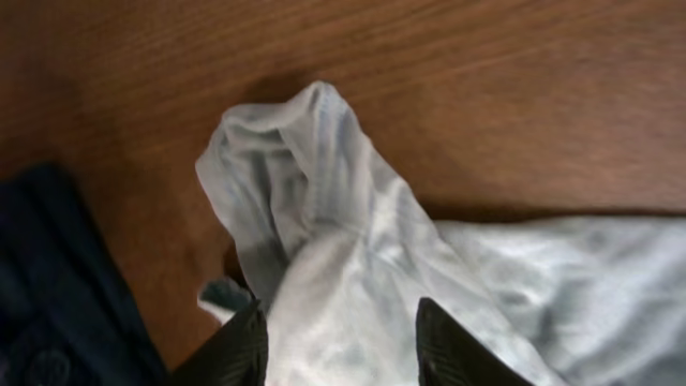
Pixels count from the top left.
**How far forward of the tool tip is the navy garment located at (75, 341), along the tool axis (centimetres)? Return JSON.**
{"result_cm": 3.9}

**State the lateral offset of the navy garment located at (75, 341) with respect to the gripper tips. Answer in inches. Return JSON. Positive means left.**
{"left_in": 4.8}

